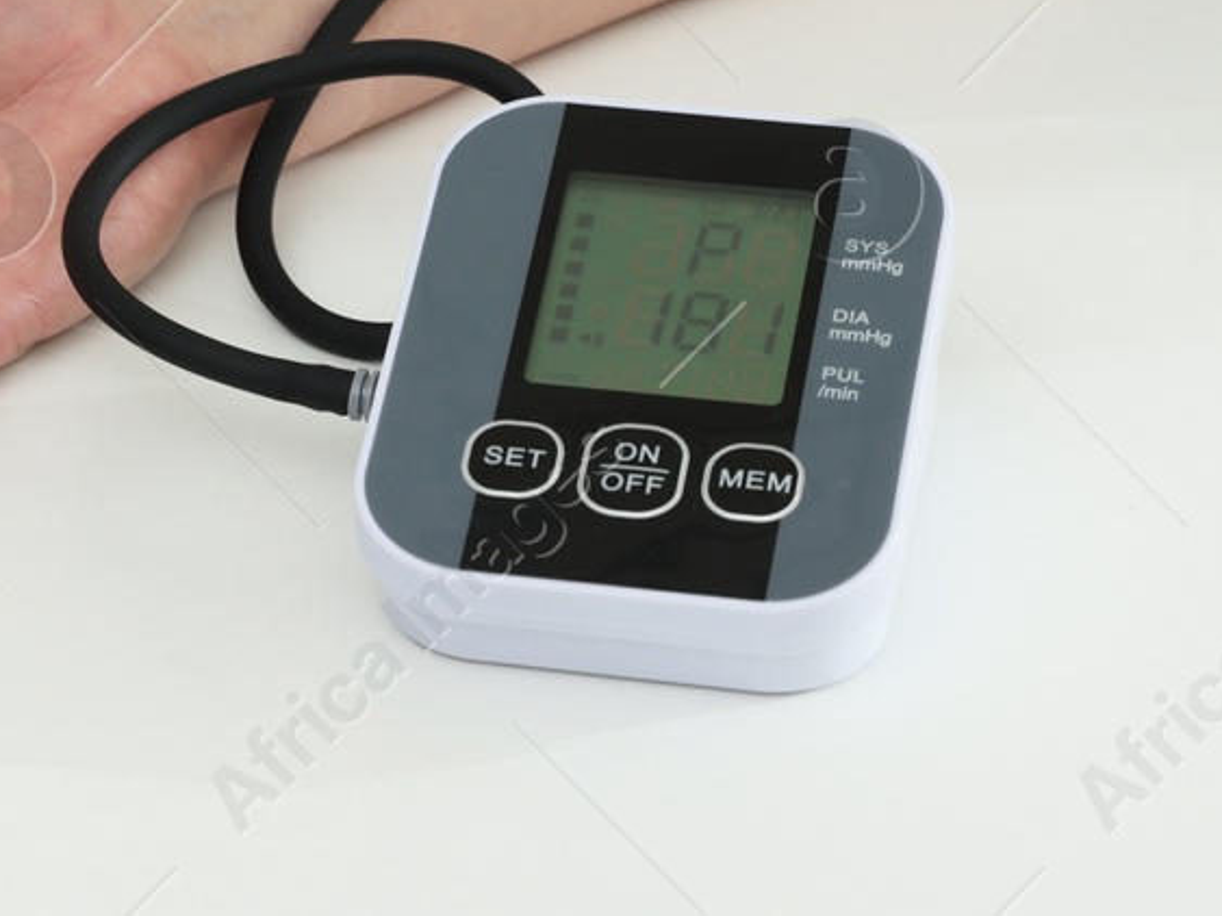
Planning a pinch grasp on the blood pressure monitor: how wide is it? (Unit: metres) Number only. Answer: 0.106
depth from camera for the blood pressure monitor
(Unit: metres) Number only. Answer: 0.928
